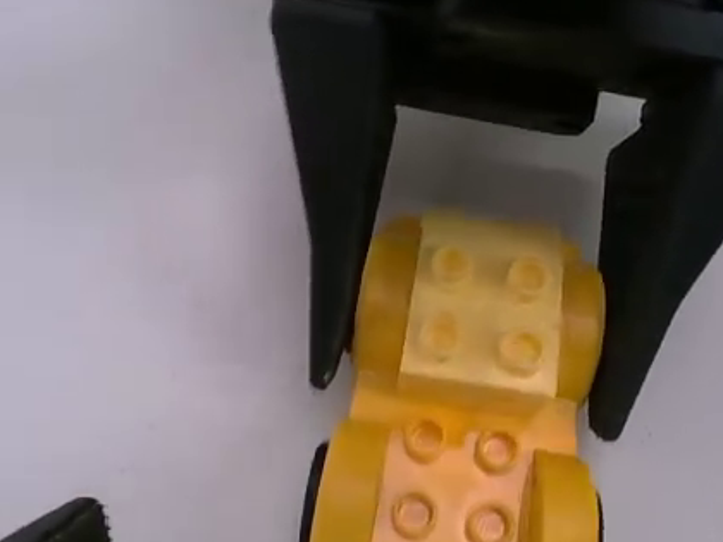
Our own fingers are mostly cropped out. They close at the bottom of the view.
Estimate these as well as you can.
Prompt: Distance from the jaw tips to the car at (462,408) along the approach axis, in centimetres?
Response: ~5.0 centimetres.

